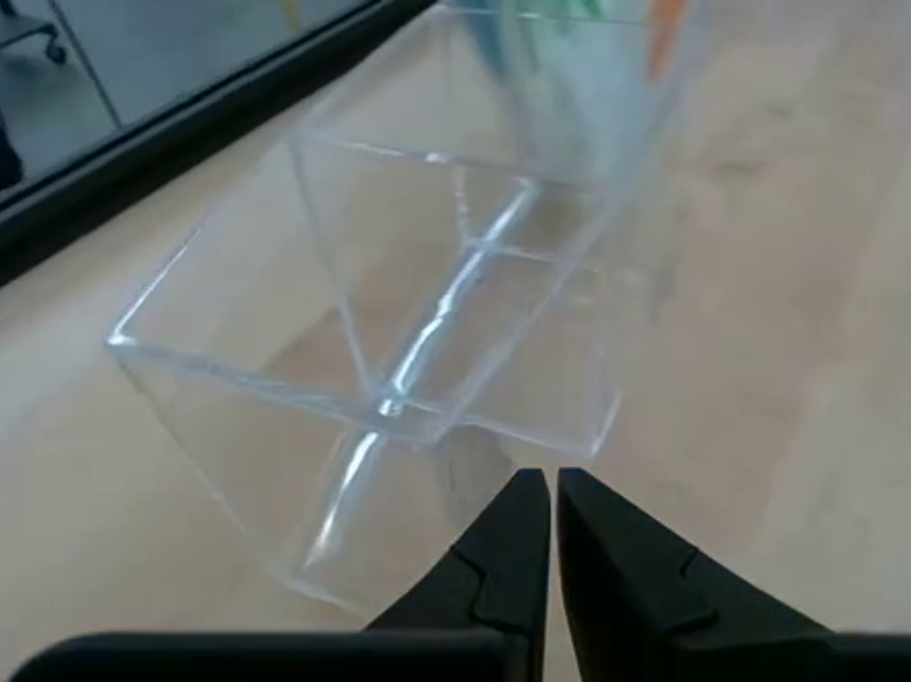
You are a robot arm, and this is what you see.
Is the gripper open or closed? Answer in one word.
Closed
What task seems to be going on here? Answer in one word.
Unclear
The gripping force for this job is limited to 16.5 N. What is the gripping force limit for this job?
The gripping force limit is 16.5 N.
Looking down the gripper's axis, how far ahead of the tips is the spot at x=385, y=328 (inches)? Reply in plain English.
The spot at x=385, y=328: 4.2 inches.
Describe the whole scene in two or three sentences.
A clear plastic container with divided, box-like sections sits on a light wood-coloured surface, with some blurry coloured items behind it. Black gripper fingers reach in from the bottom of the view. A dark edge runs across the upper left, with a grey floor and part of a wheeled item beyond it.
